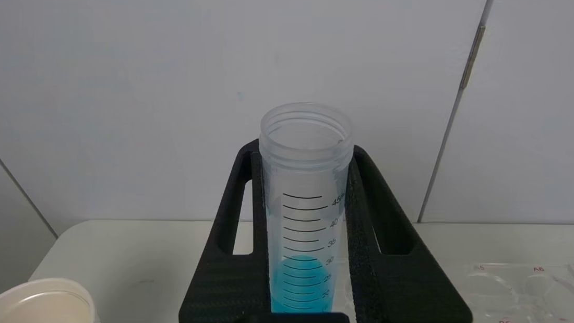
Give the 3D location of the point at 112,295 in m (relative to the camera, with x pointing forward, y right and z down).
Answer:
(0.296, -0.157, 0.120)

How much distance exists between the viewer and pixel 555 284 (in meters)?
0.291

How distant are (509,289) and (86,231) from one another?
1.298 ft

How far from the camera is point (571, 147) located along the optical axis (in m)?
0.283

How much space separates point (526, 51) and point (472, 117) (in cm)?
5.6

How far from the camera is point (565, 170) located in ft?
0.981

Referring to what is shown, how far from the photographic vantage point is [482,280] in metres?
0.276

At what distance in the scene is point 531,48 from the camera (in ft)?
0.757

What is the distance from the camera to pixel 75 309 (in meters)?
0.200

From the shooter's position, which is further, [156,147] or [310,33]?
[156,147]

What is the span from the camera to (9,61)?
241 millimetres

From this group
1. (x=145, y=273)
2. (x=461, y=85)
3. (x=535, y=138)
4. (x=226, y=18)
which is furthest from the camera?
(x=145, y=273)

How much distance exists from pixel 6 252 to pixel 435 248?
52.2 cm

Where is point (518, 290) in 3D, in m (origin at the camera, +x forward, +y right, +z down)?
(0.272, 0.184, 0.103)

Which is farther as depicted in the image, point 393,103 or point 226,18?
point 393,103

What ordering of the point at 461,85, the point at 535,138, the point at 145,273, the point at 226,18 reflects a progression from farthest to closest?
1. the point at 145,273
2. the point at 535,138
3. the point at 461,85
4. the point at 226,18

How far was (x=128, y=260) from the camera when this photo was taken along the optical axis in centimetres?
32.2

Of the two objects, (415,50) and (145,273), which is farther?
(145,273)

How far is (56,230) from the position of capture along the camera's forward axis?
1.219ft

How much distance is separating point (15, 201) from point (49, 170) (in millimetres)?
81

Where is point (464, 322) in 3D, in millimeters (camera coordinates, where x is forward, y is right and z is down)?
(62, 32, 29)

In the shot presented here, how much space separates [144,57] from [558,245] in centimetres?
40.5

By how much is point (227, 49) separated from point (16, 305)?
0.687 feet
